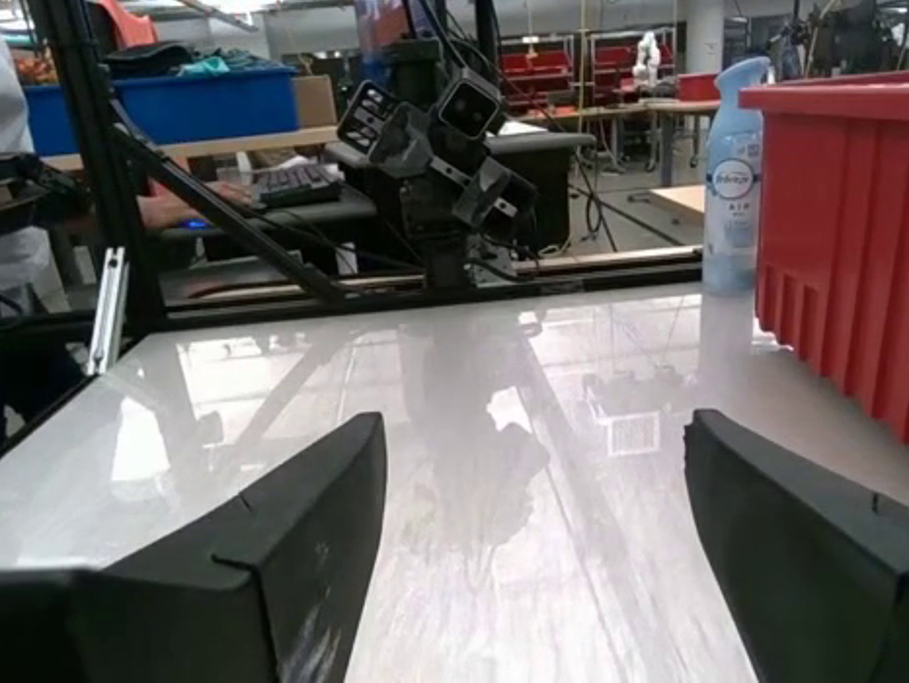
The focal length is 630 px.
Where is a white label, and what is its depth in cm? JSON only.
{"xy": [732, 207], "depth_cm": 72.9}
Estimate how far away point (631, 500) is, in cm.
39.6
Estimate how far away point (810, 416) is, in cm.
46.9
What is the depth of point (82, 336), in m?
0.676
